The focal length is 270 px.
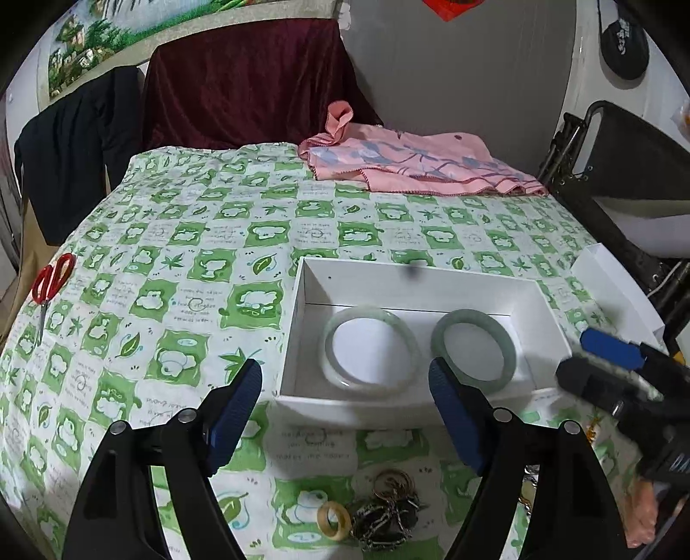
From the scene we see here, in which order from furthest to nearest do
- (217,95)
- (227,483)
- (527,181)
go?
(527,181), (217,95), (227,483)

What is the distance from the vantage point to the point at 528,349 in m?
0.175

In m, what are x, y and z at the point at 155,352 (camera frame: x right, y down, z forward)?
(-0.136, 0.042, 0.150)

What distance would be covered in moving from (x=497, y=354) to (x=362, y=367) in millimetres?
106

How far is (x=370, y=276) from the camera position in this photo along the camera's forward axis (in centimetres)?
18.0

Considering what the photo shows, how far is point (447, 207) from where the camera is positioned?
0.333 m

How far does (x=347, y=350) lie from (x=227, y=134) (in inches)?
20.06

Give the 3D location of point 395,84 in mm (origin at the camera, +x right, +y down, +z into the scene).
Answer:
(133, -564, 542)

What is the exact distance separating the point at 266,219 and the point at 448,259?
196mm

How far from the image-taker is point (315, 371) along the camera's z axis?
160 millimetres

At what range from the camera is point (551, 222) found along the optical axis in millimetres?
368

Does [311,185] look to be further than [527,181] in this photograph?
No

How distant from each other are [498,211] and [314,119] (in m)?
0.372

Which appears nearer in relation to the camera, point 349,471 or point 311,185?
point 349,471

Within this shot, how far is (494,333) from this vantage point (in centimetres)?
18.9

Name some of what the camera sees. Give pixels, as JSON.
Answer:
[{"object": "white open box", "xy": [301, 301]}, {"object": "pink cloth", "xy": [413, 166]}, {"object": "tan ring", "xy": [333, 519]}, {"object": "folded black chair", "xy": [625, 163]}]

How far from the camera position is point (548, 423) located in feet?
0.447

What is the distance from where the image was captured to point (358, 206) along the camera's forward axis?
1.014 ft
